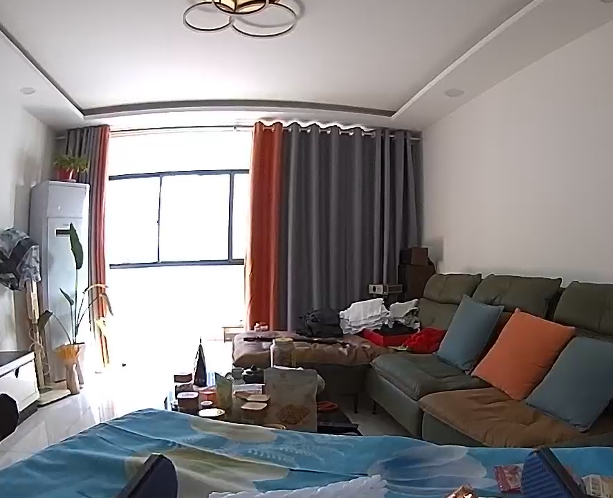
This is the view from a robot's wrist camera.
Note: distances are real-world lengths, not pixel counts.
I'm wondering how far point 36,409 is from point 206,149.
about 271 cm
Estimate the extra distance from the camera to point 466,149 compared with point 431,330.
about 56 cm
Estimate how far from the lens point 36,409 is.
about 241 cm
How far is point 227,308 from where the picture was taken?
about 401 cm
Is point 551,169 in front of point 427,64, as seen from the camera?
yes
What's the camera depth reading for point 206,149?
about 398 cm
Tell me how far it is between point 227,308 and point 466,149.
about 257 cm
